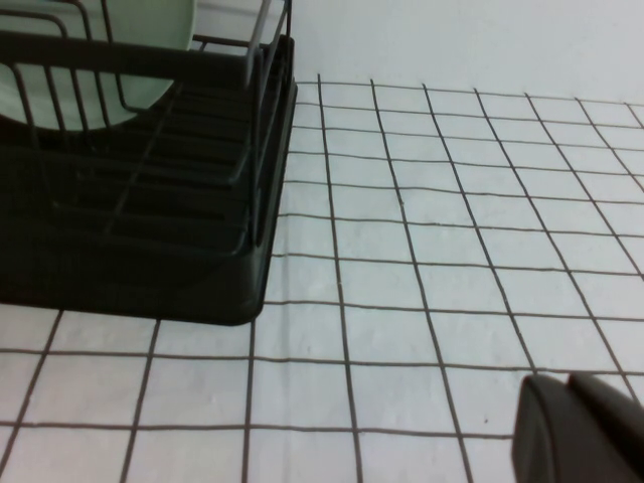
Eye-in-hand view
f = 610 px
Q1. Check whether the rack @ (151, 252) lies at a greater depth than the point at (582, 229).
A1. No.

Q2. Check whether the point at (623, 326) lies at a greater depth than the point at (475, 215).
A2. No.

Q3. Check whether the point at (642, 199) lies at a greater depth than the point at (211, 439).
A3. Yes.

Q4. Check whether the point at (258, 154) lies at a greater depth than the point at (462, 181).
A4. No.

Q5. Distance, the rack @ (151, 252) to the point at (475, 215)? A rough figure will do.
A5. 25 cm.

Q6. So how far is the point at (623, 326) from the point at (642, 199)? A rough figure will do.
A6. 16 cm.

